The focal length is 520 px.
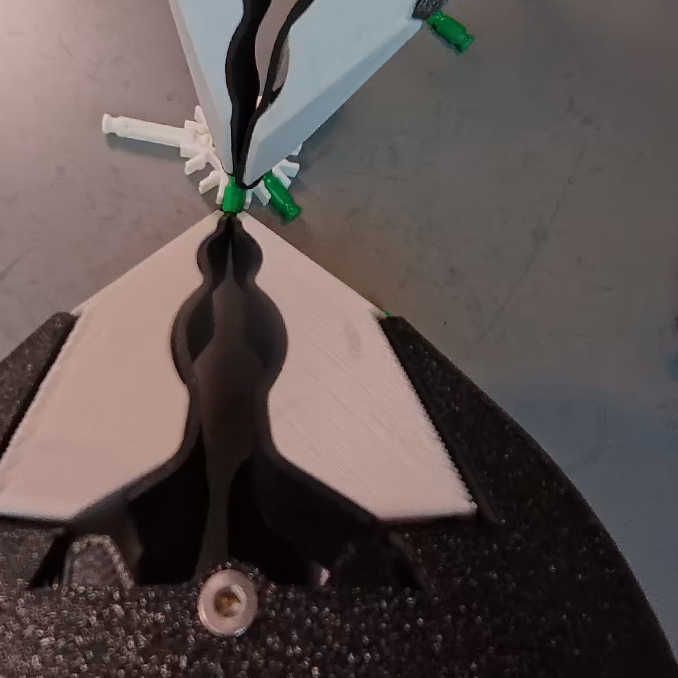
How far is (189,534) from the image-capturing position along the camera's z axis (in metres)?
0.138

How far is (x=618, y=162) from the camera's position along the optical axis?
20.4 cm

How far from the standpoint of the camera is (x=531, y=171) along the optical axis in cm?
19.2

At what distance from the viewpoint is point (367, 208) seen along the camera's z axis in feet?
0.557

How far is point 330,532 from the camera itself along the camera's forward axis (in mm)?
74

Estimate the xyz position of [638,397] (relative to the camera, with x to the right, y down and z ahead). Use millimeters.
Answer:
(90, 16, 189)

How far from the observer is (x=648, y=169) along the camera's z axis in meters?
0.207

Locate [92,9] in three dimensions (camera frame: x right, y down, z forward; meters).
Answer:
(-0.082, -0.110, 0.148)

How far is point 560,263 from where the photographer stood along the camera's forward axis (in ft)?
0.619

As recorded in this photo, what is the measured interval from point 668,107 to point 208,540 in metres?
0.224

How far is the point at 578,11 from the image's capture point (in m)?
0.211

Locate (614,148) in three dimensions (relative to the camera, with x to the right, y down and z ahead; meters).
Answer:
(0.096, -0.071, 0.204)

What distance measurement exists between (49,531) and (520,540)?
0.056m

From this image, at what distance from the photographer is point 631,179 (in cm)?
20.4
